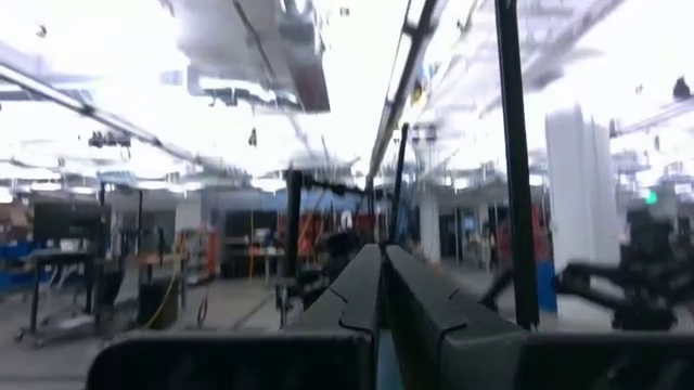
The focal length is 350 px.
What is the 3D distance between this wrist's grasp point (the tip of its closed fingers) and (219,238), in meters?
5.340

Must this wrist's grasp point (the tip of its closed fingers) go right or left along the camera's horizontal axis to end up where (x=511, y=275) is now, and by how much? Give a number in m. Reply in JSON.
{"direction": "right", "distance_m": 0.327}

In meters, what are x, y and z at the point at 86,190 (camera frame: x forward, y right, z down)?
(4.747, -3.604, -0.114)

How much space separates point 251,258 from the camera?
16.614 feet

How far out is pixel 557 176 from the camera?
3655 millimetres

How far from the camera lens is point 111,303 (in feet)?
12.714

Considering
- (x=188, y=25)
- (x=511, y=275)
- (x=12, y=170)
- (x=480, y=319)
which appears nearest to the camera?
(x=480, y=319)

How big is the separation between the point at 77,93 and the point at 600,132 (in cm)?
512.5

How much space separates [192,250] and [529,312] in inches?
199.17

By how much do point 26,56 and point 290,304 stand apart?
12.032 ft

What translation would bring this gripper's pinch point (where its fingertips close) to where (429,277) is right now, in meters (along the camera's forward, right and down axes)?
(-0.030, 0.008, -0.001)

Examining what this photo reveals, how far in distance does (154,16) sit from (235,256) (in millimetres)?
3237

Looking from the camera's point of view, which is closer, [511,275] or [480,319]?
[480,319]

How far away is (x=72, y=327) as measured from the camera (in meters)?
3.600

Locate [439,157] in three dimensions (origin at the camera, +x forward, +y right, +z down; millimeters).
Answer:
(5039, 1285, -586)

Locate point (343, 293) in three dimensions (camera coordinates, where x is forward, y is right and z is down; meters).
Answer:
(0.072, -0.001, 0.019)

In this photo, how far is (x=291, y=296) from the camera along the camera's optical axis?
4.043 feet

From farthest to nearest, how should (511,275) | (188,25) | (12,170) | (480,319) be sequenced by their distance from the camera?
1. (12,170)
2. (188,25)
3. (511,275)
4. (480,319)

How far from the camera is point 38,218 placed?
342.5 cm

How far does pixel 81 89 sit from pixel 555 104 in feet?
15.384

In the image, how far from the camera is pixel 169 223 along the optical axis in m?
4.961

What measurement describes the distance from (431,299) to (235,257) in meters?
5.314

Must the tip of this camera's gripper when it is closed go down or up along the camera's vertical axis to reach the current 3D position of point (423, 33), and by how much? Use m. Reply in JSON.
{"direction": "up", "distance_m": 1.004}

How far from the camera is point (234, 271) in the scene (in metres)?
5.019

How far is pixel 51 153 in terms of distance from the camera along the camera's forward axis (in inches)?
182.83

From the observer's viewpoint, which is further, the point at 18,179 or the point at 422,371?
the point at 18,179
